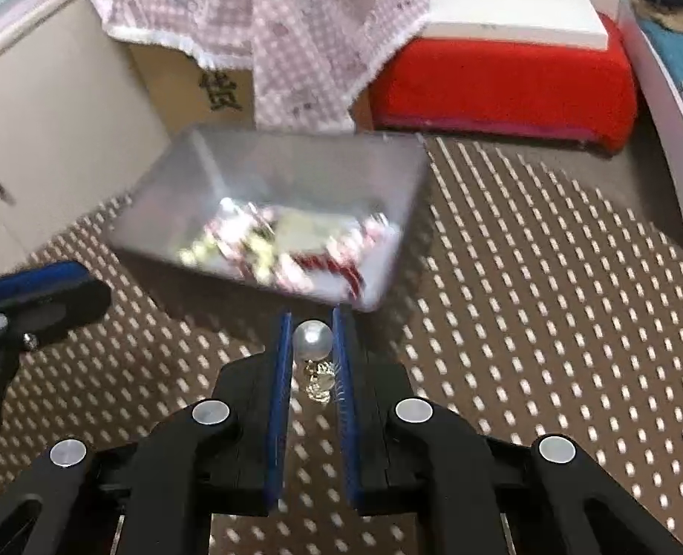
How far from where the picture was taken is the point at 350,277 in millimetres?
255

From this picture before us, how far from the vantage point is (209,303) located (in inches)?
8.55

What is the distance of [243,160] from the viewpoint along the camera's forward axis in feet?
0.863

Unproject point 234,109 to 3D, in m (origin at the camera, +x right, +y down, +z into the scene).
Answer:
(-0.241, -0.379, 0.975)

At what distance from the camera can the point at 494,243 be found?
257mm

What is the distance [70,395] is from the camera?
238 millimetres

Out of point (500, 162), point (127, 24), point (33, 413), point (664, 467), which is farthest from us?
point (127, 24)

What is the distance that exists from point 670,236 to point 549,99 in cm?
51.5

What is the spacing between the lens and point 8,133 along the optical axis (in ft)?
2.216

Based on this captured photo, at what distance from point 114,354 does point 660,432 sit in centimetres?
30.1

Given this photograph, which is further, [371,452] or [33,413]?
[33,413]

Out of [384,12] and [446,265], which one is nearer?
[446,265]

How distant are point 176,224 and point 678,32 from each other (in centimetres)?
129.3

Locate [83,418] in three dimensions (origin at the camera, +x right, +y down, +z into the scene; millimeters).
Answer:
(-146, 87, 227)

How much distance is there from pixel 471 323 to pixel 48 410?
0.251 m

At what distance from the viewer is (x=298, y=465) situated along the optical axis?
0.664ft

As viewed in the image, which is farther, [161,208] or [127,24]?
[127,24]

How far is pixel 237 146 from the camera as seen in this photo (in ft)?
0.838

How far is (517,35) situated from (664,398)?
113.9 centimetres

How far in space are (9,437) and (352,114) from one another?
105.3 cm

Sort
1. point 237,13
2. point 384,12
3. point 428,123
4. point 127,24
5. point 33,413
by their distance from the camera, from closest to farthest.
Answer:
1. point 33,413
2. point 237,13
3. point 127,24
4. point 384,12
5. point 428,123

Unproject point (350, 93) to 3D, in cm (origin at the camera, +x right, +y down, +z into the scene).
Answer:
(2.3, -40.6, 96.0)

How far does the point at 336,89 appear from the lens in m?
0.835
